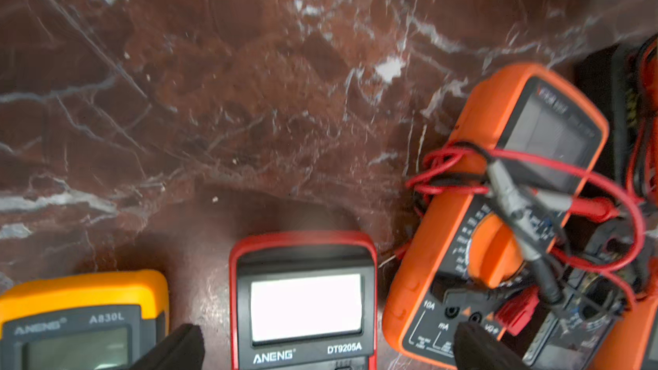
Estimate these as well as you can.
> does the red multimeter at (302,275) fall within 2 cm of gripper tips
nope
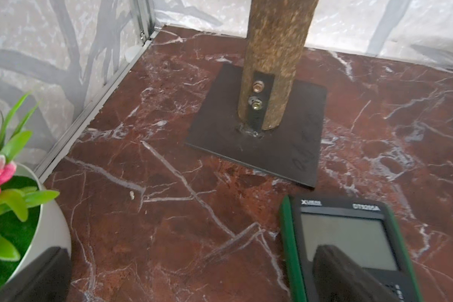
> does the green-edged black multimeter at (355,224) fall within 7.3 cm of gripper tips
nope
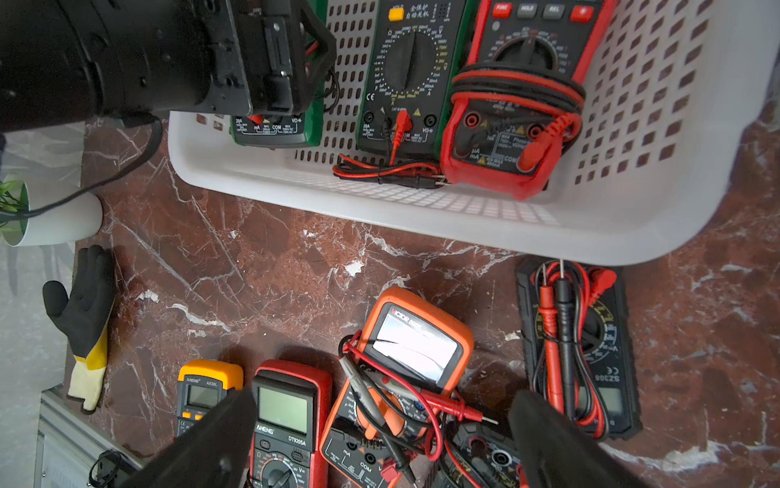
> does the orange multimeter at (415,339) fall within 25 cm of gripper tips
yep
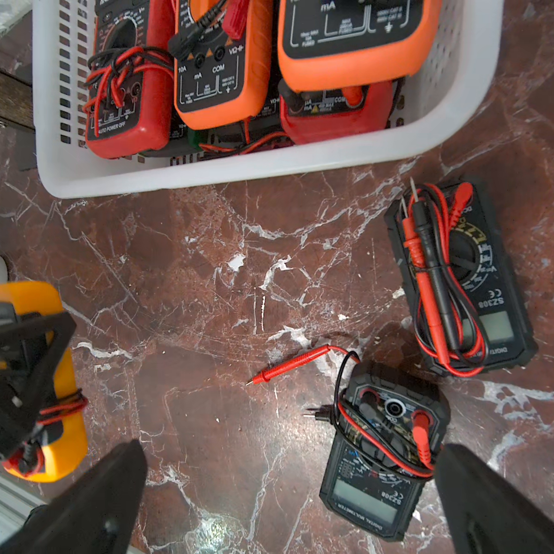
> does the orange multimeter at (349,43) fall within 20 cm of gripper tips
yep
